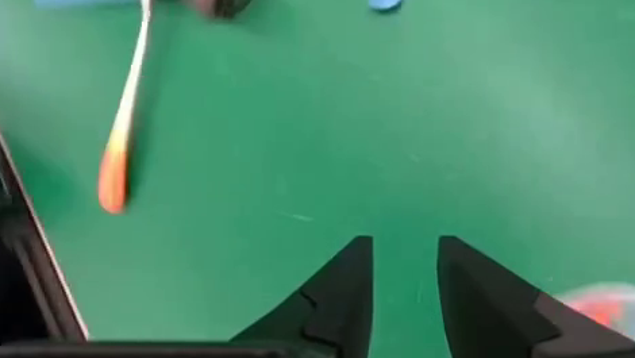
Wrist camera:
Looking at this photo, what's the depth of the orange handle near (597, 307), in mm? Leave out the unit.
175
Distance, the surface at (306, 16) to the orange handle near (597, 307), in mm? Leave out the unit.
212
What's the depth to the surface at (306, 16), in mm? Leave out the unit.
258
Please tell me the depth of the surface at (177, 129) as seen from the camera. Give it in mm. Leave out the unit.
285
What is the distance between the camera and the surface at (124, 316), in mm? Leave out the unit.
281
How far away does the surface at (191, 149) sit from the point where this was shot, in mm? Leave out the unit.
278
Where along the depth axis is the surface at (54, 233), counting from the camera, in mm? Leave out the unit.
317
